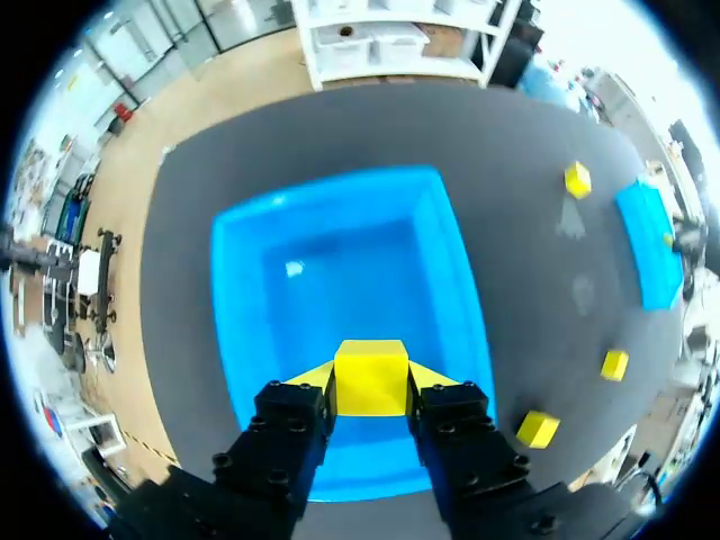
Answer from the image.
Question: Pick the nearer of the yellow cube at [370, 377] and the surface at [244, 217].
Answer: The yellow cube at [370, 377], by the look of it.

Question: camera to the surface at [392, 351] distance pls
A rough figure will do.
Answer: Somewhere near 11 centimeters.

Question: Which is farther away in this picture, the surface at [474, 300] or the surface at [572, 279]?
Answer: The surface at [572, 279] sits farther back.

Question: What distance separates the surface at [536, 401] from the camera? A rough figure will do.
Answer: It's 19 centimeters away.

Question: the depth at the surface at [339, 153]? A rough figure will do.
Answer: Roughly 23 centimeters from the viewpoint.

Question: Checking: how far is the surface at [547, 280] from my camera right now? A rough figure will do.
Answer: Roughly 21 centimeters.

